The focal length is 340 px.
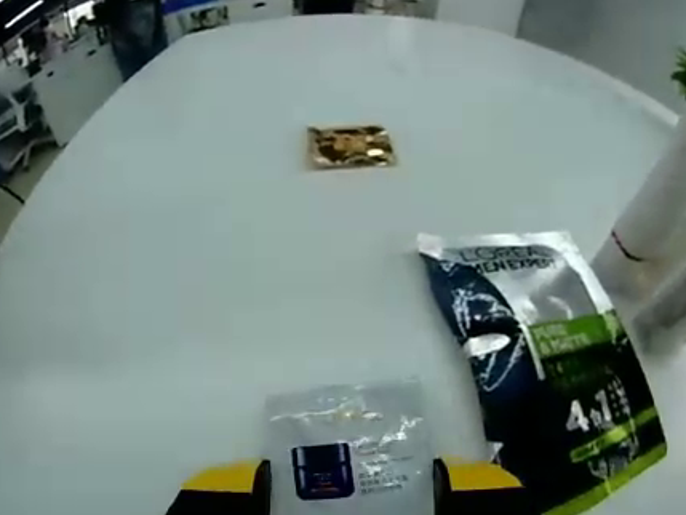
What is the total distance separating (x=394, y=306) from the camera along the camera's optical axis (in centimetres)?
16.0

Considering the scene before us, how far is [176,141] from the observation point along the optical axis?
27.3 centimetres

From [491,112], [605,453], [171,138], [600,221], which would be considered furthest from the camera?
[491,112]

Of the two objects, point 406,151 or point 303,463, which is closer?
point 303,463

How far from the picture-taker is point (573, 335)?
0.145 meters

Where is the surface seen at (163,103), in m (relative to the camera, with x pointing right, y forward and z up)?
(-0.217, 0.348, 0.202)

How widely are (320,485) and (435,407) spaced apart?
5.7cm

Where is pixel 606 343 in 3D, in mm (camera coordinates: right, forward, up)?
(147, 141, -40)

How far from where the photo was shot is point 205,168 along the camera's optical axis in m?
0.238

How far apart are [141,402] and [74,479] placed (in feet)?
0.190

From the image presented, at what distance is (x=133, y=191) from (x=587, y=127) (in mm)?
534

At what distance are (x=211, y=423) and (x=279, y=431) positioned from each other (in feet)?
0.097

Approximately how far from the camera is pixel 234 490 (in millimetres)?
75

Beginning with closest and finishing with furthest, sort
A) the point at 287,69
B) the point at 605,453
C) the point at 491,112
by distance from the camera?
the point at 605,453 < the point at 491,112 < the point at 287,69

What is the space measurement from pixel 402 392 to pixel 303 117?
0.818 feet

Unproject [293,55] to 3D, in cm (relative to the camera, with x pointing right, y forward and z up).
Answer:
(-7.2, 44.3, 31.0)

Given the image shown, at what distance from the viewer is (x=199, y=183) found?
226 millimetres

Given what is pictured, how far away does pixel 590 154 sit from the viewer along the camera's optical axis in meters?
0.297

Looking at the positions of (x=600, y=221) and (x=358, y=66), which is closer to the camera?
(x=600, y=221)

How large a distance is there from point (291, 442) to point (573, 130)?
450 mm

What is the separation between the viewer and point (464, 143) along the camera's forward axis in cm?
26.7

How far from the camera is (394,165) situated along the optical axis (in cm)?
23.7

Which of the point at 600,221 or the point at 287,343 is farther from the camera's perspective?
the point at 600,221
